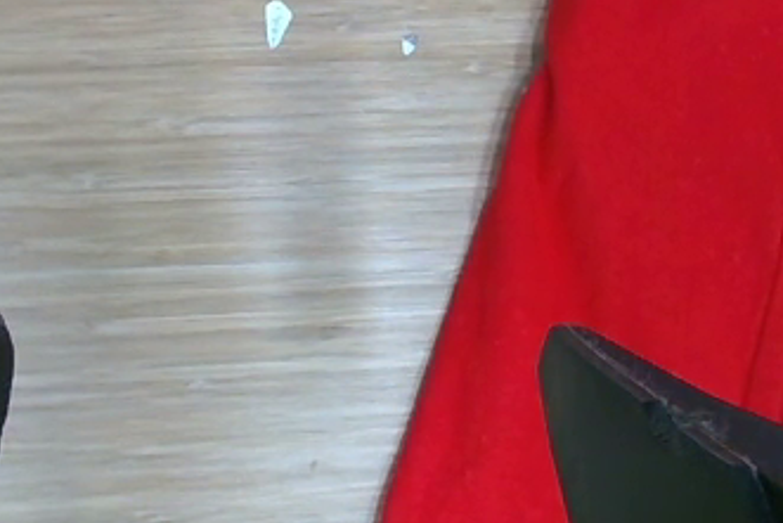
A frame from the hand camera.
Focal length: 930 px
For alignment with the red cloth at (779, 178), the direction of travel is right.
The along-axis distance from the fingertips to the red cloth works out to 15 cm.
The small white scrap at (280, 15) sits 20 cm from the gripper's fingertips.
